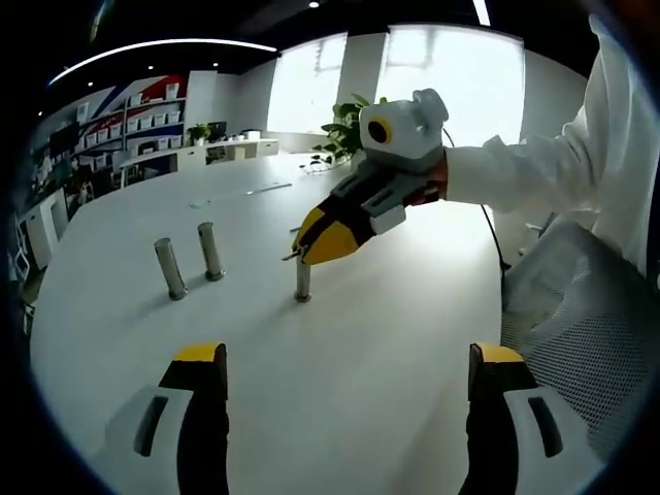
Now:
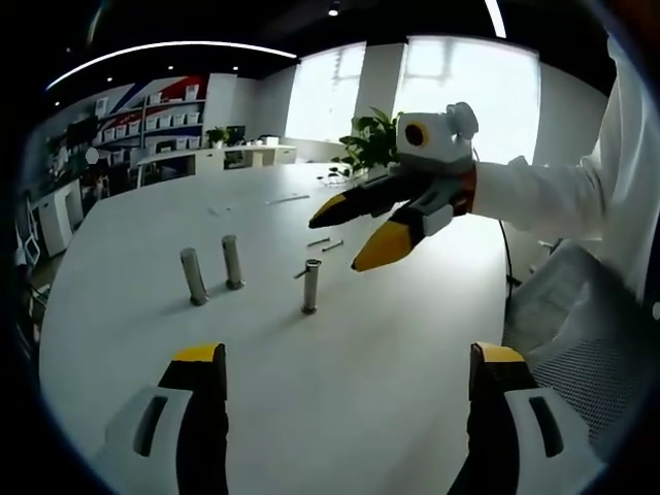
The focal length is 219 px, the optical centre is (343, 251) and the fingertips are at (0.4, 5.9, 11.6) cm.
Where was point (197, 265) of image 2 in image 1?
[173, 257]
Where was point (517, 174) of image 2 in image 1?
[492, 156]
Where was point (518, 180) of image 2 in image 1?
[493, 162]
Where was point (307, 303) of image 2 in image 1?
[301, 290]
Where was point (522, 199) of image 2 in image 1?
[498, 180]
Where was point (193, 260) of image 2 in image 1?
[168, 251]
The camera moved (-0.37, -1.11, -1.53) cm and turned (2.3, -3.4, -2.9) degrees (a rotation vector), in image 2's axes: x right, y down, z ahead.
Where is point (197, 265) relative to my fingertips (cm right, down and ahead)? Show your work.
Same point in image 1: (173, 257)
Lens distortion: too large to triangulate
Estimated depth ≈ 19.6 cm
Right of the camera ≈ -15.7 cm
Down from the camera ≈ 1.5 cm
Offset = (right, down, depth) - fingertips = (-15.7, 1.5, 19.6) - (0.4, 5.9, 11.6) = (-16.1, -4.4, 8.0) cm
Between the fingers? no
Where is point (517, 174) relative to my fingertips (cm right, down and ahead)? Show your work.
Same point in image 1: (492, 156)
Lens distortion: too large to triangulate
Estimated depth ≈ 18.6 cm
Right of the camera ≈ 20.5 cm
Down from the camera ≈ -9.1 cm
Offset = (right, down, depth) - fingertips = (20.5, -9.1, 18.6) - (0.4, 5.9, 11.6) = (20.1, -15.0, 7.0) cm
Between the fingers? no
